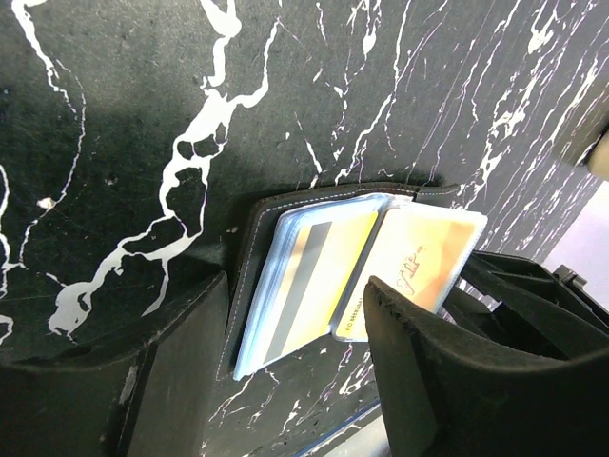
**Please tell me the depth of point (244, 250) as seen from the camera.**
Looks like 14.6 centimeters.

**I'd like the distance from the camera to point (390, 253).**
Looks like 19.9 centimeters.

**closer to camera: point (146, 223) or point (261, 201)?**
Point (146, 223) is the nearer one.

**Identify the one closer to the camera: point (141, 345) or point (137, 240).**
Looks like point (141, 345).

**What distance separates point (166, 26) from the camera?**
Roughly 8.7 centimeters.

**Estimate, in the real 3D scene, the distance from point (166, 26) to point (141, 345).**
That's roughly 7.3 centimeters.

